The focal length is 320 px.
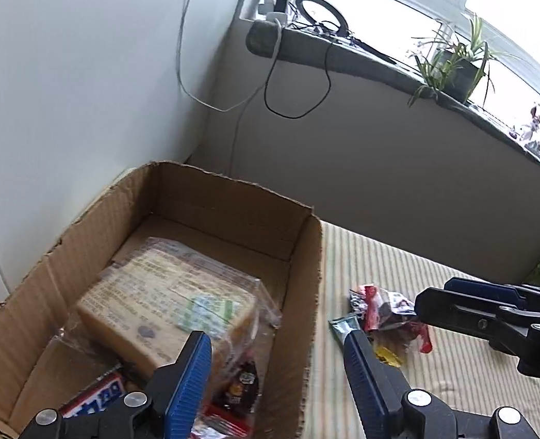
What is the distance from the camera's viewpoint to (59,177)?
24.0 cm

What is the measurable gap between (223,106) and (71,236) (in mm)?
578

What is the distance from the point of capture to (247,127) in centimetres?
71.7

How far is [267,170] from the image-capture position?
767 mm

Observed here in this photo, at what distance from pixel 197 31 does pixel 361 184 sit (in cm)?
51.2

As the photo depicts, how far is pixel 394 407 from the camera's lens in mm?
65

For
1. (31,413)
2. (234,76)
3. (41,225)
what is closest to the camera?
(31,413)

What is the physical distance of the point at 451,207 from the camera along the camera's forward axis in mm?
742

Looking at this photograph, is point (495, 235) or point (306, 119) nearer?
point (306, 119)

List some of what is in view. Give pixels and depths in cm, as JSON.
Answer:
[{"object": "box", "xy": [300, 325], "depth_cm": 20.0}]

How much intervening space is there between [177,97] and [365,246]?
375 millimetres

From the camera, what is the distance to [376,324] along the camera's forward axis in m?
0.254

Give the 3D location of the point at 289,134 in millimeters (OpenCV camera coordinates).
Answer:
(43, -195, 713)

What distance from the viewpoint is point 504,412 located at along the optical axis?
0.054 m

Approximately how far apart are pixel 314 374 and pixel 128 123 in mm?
341

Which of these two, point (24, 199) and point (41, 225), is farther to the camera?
point (41, 225)

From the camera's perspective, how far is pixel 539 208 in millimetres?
689

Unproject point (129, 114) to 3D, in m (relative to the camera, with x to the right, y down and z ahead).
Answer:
(-0.169, -0.131, 0.345)
